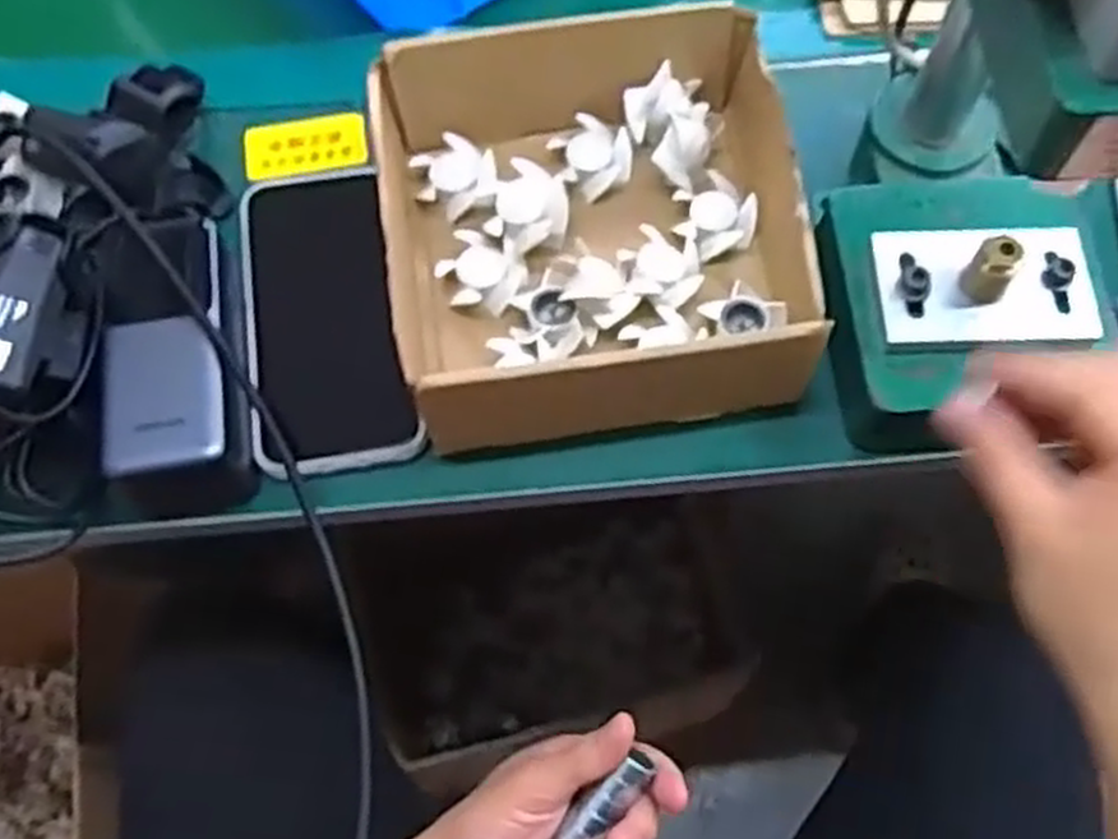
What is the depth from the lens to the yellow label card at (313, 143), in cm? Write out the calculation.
Edge pixels: (242, 157), (367, 137)
Real span parallel to the image plane ≈ 7.2 cm
Span in the image = sqrt((367 - 242)^2 + (157 - 137)^2) = 127 px
Focal length ≈ 990 px
Distance = focal length * real span / span in the image = 990 * 7.2 / 127 = 56.1 cm
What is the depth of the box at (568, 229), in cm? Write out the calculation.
Edge pixels: (385, 267), (809, 206)
Real span parallel to the image plane ≈ 21.9 cm
Span in the image = sqrt((809 - 385)^2 + (267 - 206)^2) = 428 px
Distance = focal length * real span / span in the image = 990 * 21.9 / 428 = 50.7 cm
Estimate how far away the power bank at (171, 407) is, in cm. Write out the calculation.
Edge pixels: (162, 319), (162, 474)
Real span parallel to the image plane ≈ 7.0 cm
Span in the image = 474 - 319 = 155 px
Distance = focal length * real span / span in the image = 990 * 7.0 / 155 = 44.7 cm
